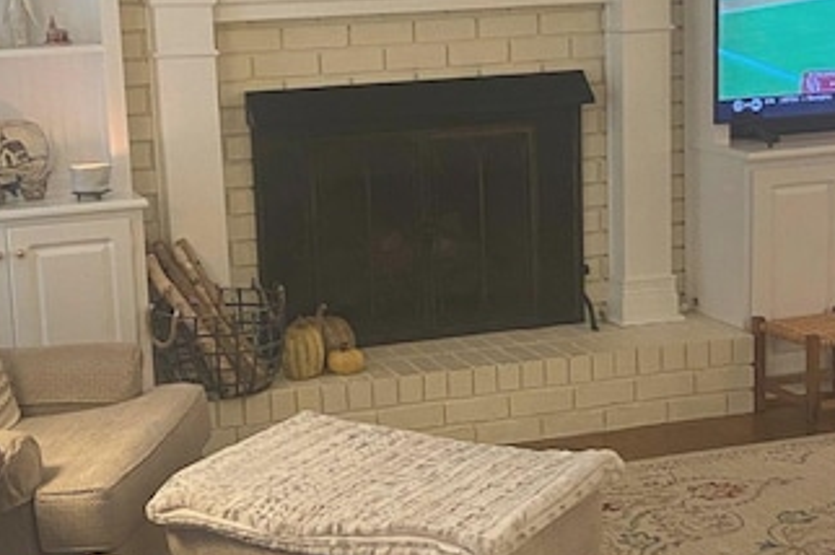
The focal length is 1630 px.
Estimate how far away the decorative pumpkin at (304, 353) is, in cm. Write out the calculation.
Endpoints: (303, 316), (303, 382)
Physical span ≈ 21.2 cm
Apparent span = 382 − 316 = 66 px
Distance from the camera = focal length × physical span / apparent span = 1630 × 21.2 / 66 = 523.6 cm
